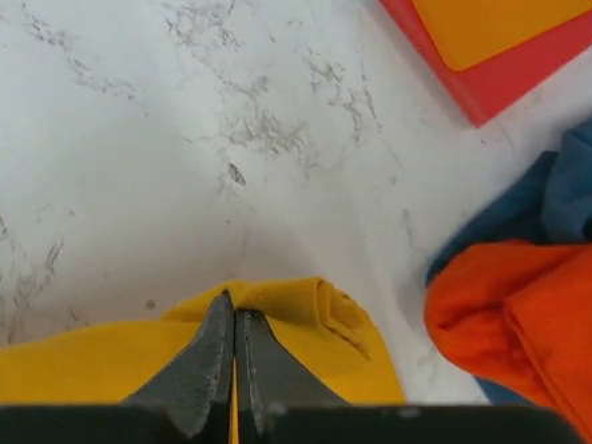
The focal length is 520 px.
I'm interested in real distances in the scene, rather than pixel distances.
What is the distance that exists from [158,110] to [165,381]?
0.210 m

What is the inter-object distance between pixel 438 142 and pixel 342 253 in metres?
0.079

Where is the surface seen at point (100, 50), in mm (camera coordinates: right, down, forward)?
(-103, -91, 269)

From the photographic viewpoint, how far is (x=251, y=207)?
0.272 m

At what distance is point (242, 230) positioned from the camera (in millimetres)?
270

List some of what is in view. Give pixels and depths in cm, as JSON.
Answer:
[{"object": "folded red-orange t-shirt", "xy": [568, 341], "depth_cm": 23.4}, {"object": "red sheet", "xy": [487, 82], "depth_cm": 27.2}]

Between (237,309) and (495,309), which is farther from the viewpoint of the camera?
(495,309)

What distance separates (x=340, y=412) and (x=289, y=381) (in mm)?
55

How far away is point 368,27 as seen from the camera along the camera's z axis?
0.287 meters

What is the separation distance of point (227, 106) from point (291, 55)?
0.044 metres

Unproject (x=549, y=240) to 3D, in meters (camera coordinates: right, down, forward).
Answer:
(0.121, 0.009, 0.262)

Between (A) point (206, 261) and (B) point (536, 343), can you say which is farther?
(A) point (206, 261)

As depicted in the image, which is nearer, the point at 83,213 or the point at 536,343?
the point at 536,343

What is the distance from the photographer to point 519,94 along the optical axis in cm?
27.4

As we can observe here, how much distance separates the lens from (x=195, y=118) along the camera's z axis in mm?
272

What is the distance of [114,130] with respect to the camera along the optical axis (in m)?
0.266

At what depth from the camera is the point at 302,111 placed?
27.9cm

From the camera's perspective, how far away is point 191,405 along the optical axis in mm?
74
